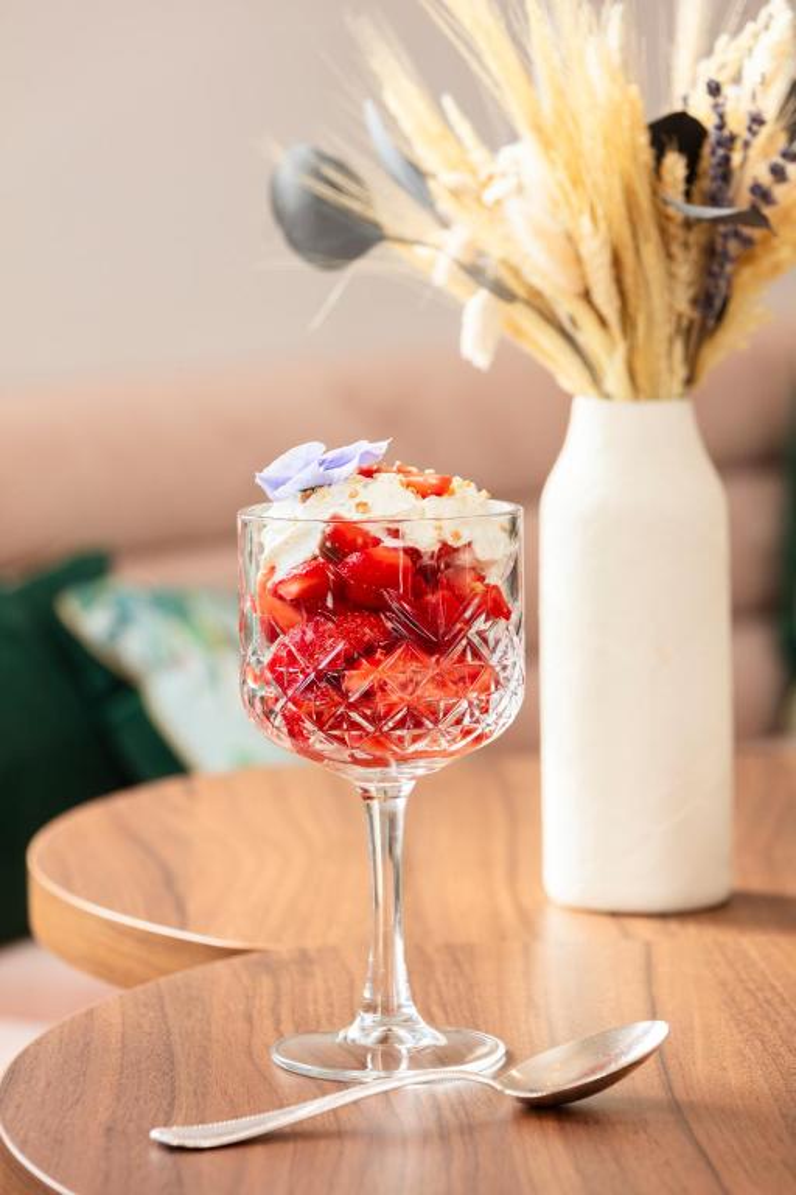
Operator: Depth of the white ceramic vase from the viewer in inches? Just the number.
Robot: 45.5
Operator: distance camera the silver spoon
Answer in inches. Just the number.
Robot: 36.5
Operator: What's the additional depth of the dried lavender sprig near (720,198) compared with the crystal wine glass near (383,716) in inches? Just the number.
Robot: 7.0
